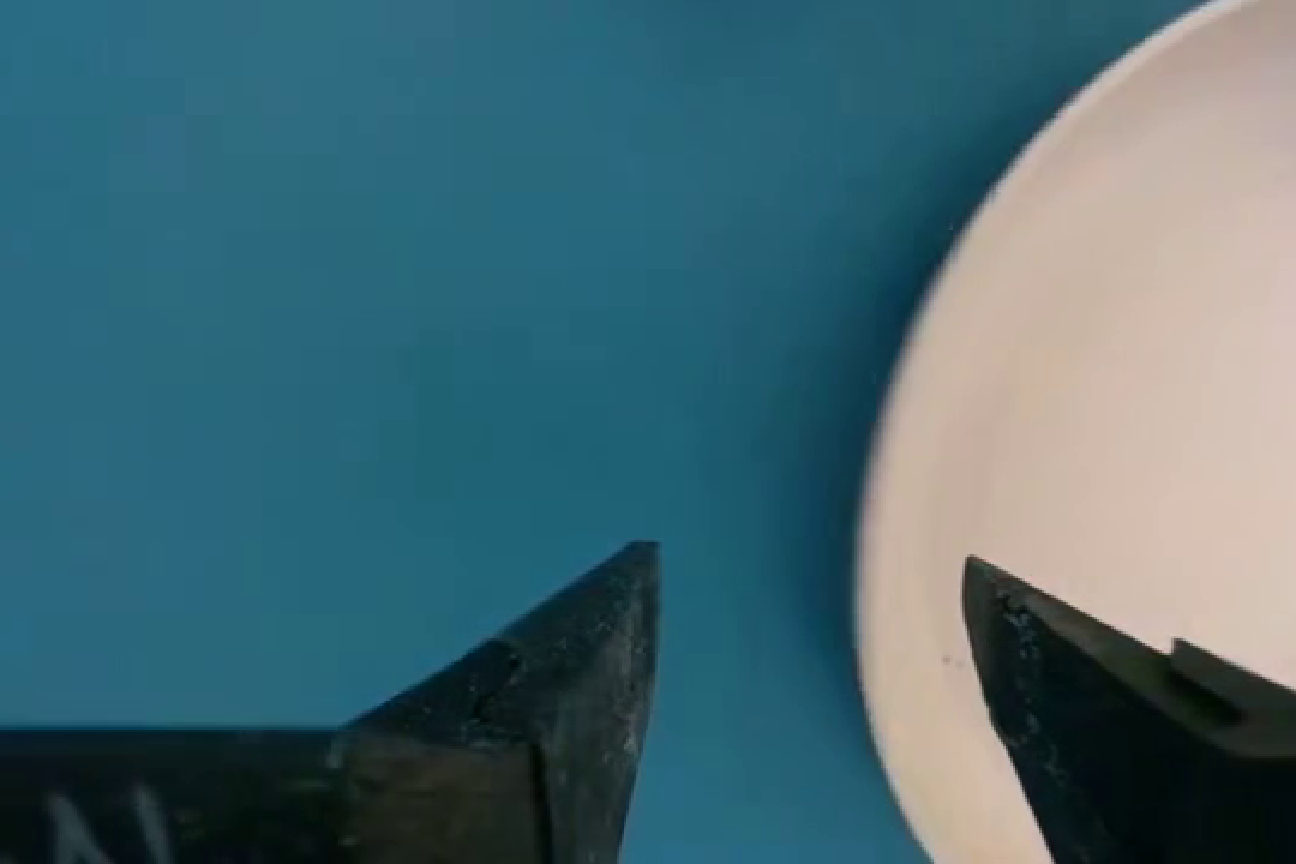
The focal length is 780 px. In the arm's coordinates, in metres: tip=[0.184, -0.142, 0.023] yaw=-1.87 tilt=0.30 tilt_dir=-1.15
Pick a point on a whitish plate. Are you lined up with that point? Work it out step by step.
Whitish plate: pixel (1184, 433)
Going straight down, the gripper lands at: (736, 503)
Gap right in the image ≈ 0.087 m
Gap up in the image ≈ 0.012 m
Image right, in the arm's axes = (cos(yaw), sin(yaw)) = (cos(-1.87), sin(-1.87)) = (-0.295, -0.956)
Image up, in the arm's axes = (-sin(yaw), cos(yaw)) = (0.956, -0.295)
Move = gap right · image right + gap up · image up = 0.087 · (-0.295, -0.956) + 0.012 · (0.956, -0.295) = (-0.014, -0.087) m
Target = tip + move = (0.184, -0.142) + (-0.014, -0.087) = (0.170, -0.229) m
Length of the move = √((-0.014)² + (-0.087)²) = 0.088 m
Lined up (within 0.02 m)? 0.088 ≥ 0.02, so no
